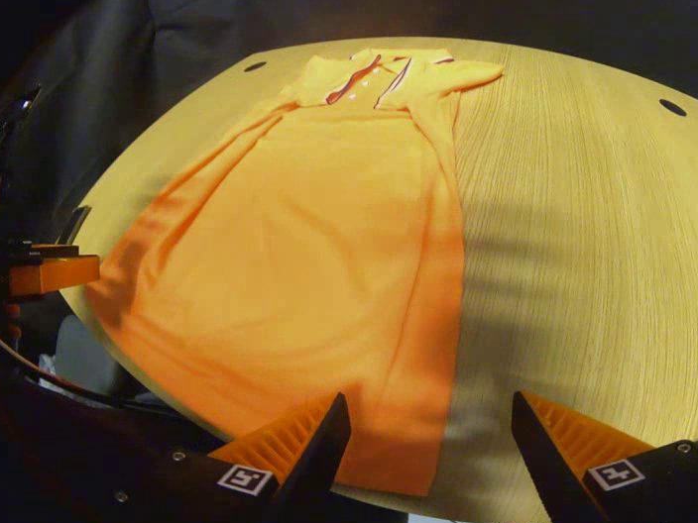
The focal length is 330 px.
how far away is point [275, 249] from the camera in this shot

23.7 cm or so.

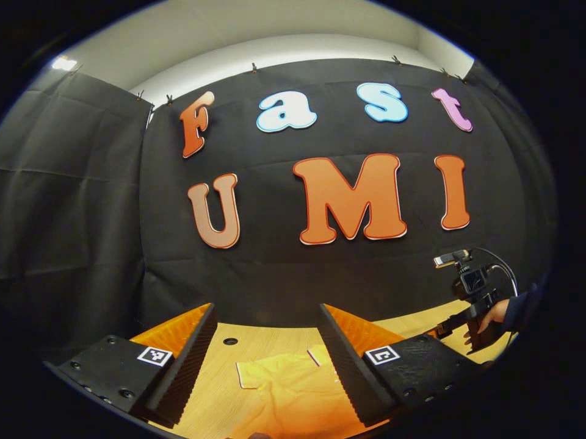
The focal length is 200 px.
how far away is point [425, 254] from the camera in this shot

60.2 cm or so.

